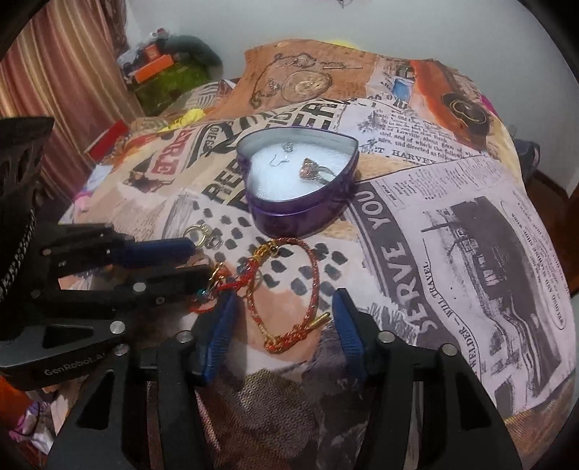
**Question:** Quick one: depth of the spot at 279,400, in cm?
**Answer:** 7.5 cm.

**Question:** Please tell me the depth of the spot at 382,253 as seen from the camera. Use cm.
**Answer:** 13.0 cm.

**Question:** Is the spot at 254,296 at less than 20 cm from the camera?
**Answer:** Yes.

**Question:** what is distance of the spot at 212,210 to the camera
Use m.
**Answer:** 0.173 m.

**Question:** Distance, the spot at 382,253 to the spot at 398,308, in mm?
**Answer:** 37 mm.

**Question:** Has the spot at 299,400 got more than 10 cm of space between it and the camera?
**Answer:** No.

